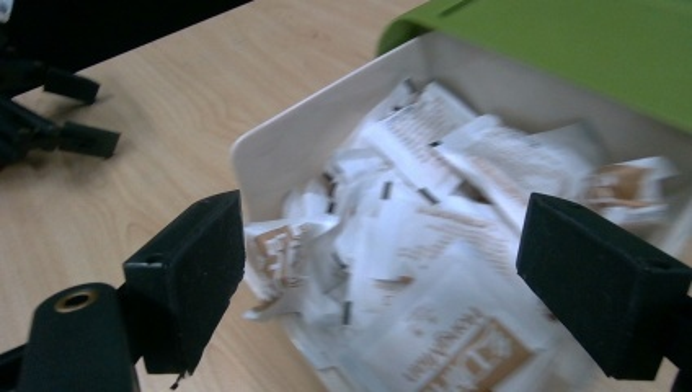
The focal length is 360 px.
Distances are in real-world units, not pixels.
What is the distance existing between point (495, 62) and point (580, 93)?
4.1cm

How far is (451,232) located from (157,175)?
0.803 feet

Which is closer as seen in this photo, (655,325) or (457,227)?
(655,325)

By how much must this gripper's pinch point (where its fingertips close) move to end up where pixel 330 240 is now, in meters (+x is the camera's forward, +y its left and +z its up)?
(0.055, 0.016, -0.015)

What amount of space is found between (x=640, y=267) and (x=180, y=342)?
0.274ft

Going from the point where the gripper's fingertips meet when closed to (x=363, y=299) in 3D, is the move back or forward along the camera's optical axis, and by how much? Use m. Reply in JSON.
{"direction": "forward", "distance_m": 0.038}

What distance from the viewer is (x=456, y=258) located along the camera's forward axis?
0.141 metres

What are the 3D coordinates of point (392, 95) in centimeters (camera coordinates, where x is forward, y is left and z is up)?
(18.7, -2.5, 5.3)

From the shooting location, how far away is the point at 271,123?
15.0cm

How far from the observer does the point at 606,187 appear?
0.128 metres

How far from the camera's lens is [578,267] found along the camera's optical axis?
7.4cm

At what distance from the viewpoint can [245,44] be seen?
42.0 cm

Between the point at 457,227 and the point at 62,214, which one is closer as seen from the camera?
the point at 457,227

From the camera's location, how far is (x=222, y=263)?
8.2 cm

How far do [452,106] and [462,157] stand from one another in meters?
0.040

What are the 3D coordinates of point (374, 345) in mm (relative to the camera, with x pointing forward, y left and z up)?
(143, -12, -61)

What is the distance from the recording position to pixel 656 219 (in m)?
0.118

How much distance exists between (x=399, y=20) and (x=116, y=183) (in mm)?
253

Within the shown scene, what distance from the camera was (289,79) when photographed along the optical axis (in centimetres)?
36.9

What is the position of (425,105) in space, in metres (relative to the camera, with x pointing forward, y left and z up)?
(0.190, -0.043, 0.048)

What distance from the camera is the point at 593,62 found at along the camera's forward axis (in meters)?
0.143

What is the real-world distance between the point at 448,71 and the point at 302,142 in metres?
0.093

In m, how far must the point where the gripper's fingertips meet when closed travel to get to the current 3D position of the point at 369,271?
0.047

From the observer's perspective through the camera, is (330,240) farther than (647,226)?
Yes

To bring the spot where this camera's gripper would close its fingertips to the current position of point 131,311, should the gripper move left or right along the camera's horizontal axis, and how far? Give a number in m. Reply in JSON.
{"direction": "left", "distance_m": 0.048}

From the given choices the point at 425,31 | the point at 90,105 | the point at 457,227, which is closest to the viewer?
the point at 457,227

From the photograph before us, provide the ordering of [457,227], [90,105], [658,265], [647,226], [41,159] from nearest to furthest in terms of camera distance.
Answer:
[658,265]
[647,226]
[457,227]
[41,159]
[90,105]
